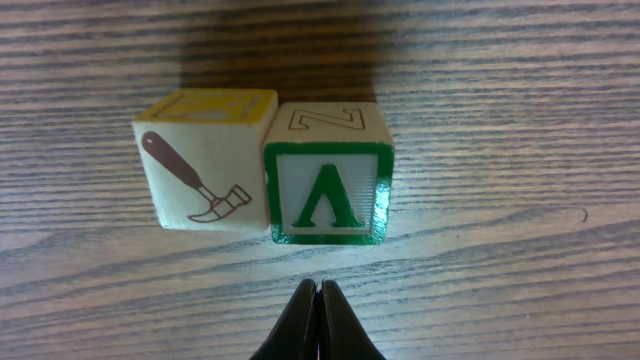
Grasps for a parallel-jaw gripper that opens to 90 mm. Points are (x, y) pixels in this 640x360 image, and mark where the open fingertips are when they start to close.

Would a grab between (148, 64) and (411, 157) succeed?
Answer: Yes

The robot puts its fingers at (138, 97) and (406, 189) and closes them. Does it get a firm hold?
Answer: Yes

